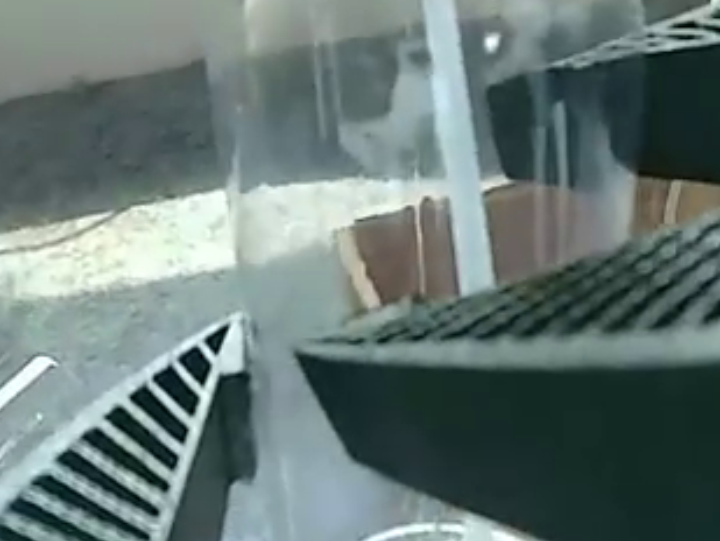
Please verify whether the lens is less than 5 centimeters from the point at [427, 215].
no
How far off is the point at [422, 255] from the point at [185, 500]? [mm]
34
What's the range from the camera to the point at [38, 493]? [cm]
9.7
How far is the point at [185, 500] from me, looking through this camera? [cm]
10.6
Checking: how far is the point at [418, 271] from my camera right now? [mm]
109
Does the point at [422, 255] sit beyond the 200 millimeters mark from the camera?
no
